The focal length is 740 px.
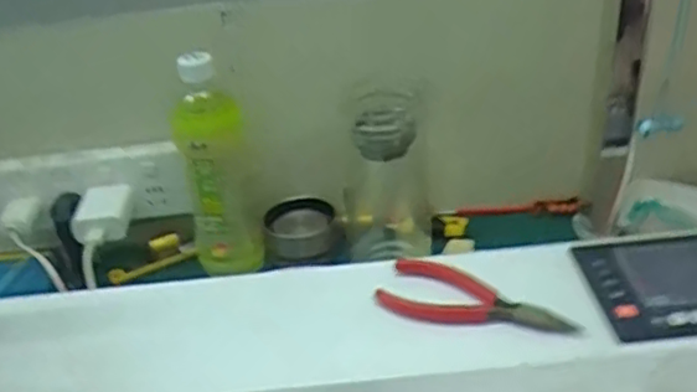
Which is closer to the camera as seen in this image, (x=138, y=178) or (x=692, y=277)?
(x=692, y=277)

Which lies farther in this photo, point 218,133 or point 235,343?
point 218,133

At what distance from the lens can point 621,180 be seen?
56.6 cm

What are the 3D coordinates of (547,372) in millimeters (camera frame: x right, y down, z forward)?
(111, 99, 416)

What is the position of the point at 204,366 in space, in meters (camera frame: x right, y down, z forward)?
(-0.099, 0.117, 0.510)

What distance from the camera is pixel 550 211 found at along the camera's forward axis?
2.599 ft

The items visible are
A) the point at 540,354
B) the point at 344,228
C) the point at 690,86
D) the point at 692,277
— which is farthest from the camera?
the point at 690,86

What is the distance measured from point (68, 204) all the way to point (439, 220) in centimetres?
37.5

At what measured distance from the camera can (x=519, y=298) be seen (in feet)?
1.55

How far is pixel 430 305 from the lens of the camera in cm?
46.4

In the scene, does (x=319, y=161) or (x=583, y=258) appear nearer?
(x=583, y=258)

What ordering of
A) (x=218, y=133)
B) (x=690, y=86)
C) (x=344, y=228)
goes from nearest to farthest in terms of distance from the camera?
(x=218, y=133), (x=344, y=228), (x=690, y=86)

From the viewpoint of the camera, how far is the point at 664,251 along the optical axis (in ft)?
1.64

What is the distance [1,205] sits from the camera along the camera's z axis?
75.3 cm

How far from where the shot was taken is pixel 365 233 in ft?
2.45

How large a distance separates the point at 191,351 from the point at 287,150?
0.28 m

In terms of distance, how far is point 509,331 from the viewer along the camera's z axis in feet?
1.45

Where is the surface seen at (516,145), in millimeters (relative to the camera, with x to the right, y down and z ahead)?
(187, -56, 827)

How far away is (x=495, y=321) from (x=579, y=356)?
52 mm

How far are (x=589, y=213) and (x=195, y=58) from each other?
35.8cm

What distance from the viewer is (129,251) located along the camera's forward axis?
0.74 m

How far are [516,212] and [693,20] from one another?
1.065ft

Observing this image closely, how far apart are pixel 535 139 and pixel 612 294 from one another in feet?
1.24
